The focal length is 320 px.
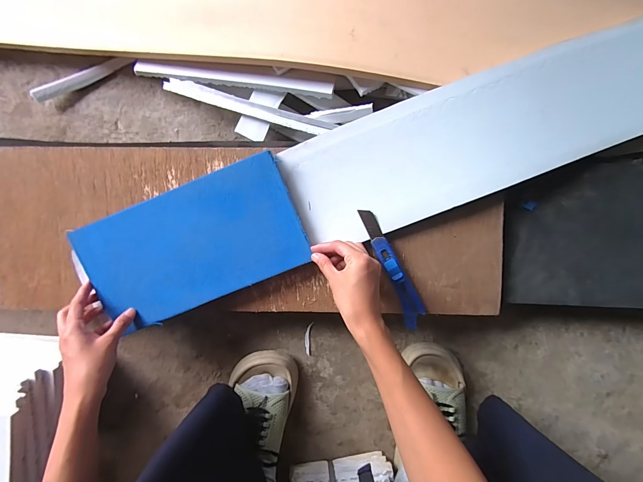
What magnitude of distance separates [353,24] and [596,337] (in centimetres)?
60.9

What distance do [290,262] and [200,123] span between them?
0.271 metres

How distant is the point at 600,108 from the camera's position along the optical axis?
419 mm

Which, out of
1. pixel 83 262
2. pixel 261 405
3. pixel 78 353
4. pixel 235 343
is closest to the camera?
pixel 78 353

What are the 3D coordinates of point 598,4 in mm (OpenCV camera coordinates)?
(398, -339, 452)

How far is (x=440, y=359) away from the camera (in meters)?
0.476

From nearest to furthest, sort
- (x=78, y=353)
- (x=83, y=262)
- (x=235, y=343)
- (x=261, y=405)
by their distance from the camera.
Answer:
(x=78, y=353), (x=83, y=262), (x=261, y=405), (x=235, y=343)

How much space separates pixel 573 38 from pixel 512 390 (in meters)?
0.531

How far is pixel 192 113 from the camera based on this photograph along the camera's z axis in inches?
19.33

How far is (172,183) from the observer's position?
0.431m

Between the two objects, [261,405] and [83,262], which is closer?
[83,262]

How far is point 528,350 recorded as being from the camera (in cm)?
50.7

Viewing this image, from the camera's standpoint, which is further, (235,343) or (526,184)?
(235,343)

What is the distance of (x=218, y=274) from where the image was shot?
16.40 inches

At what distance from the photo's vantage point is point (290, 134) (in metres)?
0.462

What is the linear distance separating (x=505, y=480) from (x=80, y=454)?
47.3 centimetres

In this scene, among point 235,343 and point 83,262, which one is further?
point 235,343

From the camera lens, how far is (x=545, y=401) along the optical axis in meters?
0.516

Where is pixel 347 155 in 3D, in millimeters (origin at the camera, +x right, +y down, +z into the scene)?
(34, -110, 408)

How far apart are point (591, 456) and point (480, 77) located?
0.632 metres

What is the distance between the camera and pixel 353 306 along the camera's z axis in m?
0.350

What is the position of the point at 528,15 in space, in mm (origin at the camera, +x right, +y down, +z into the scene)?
(282, -307, 430)

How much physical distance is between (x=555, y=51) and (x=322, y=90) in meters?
0.317
